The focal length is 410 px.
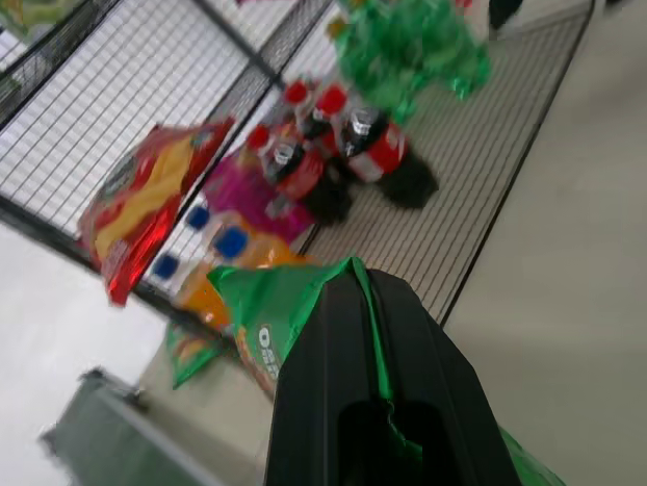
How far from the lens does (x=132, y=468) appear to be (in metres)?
0.398

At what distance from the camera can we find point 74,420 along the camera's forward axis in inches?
23.05

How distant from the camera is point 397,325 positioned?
70 mm

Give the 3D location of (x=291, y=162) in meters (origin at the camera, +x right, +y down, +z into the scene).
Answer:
(-0.037, -0.093, 0.477)

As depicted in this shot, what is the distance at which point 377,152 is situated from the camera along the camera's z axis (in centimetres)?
40.0

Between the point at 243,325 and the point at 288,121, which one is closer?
the point at 243,325

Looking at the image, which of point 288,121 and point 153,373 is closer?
point 288,121

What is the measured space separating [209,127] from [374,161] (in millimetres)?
169

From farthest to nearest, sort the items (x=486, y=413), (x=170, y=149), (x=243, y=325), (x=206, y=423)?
1. (x=206, y=423)
2. (x=170, y=149)
3. (x=243, y=325)
4. (x=486, y=413)

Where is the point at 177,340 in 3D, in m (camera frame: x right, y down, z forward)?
(-0.213, 0.143, 0.592)

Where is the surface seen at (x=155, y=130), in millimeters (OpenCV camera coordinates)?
(-162, -108, 390)

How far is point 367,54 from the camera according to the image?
0.517 m

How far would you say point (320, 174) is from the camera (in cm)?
48.9

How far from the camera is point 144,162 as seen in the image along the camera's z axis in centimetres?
32.7

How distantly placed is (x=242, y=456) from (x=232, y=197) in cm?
34.1

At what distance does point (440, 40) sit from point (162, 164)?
13.36 inches

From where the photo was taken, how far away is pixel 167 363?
2.108 ft

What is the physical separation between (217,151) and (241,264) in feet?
0.342

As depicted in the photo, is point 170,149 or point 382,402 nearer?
point 382,402

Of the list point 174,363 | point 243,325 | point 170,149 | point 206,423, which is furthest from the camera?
point 174,363

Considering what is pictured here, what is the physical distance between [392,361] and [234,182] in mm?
559

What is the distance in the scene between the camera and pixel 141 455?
40.2cm
